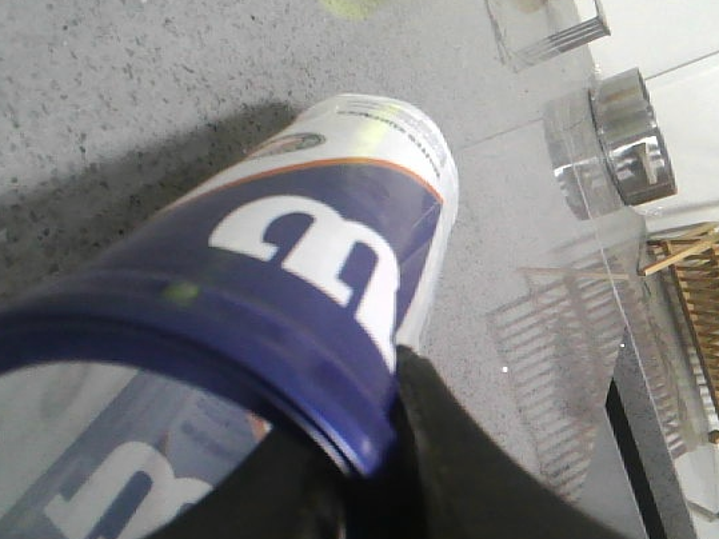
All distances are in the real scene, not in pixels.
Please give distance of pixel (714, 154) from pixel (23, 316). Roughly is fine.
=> 110 centimeters
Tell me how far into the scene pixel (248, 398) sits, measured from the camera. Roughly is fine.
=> 9 centimeters
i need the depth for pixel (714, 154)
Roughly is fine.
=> 100 centimeters
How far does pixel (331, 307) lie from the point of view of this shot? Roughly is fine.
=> 11 centimeters
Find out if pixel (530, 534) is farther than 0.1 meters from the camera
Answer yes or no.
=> no
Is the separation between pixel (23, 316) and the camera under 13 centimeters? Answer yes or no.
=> yes
